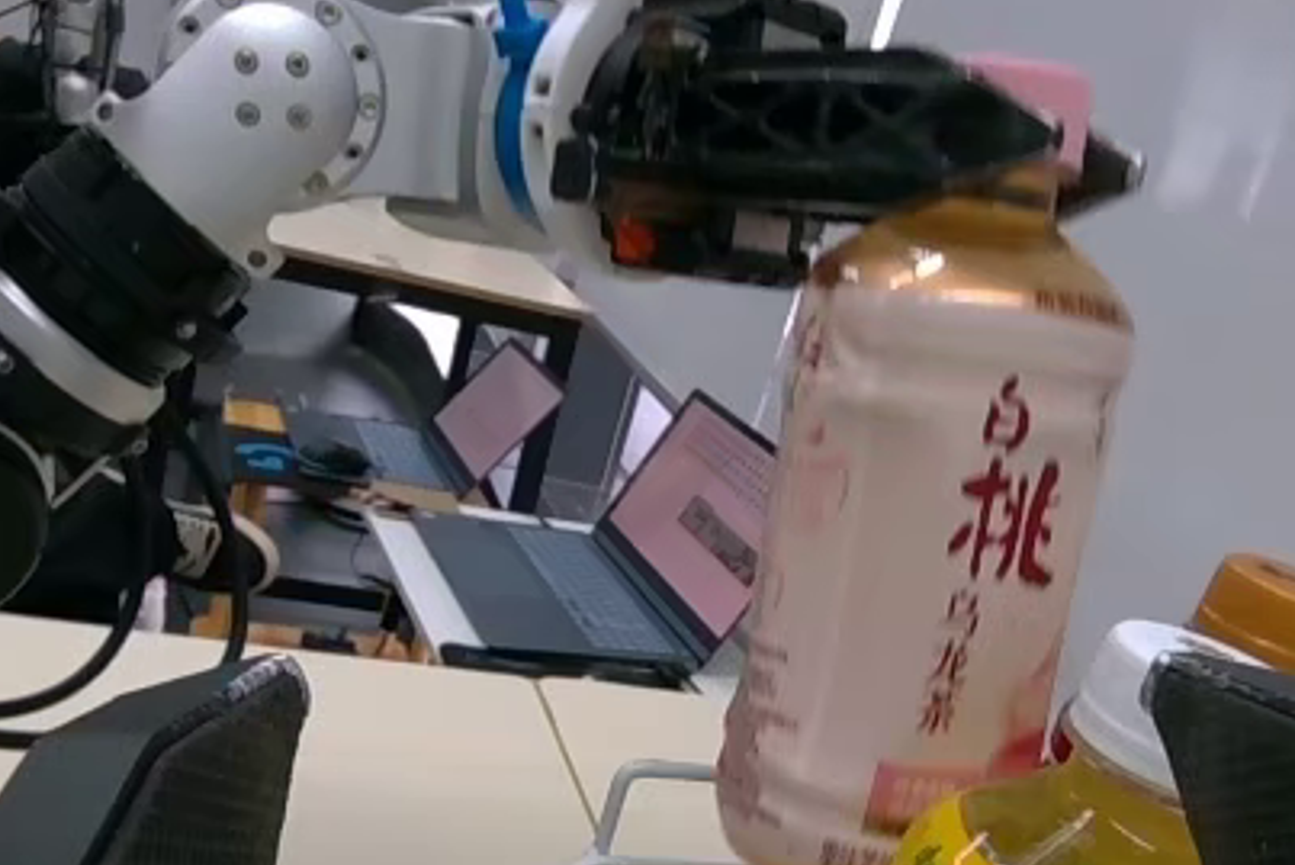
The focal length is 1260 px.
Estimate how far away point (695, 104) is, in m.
0.238
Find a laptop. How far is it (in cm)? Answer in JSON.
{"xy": [650, 590], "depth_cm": 124.7}
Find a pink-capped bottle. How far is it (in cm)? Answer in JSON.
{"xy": [959, 348], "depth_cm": 20.9}
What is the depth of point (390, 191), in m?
0.314
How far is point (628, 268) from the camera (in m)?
0.272
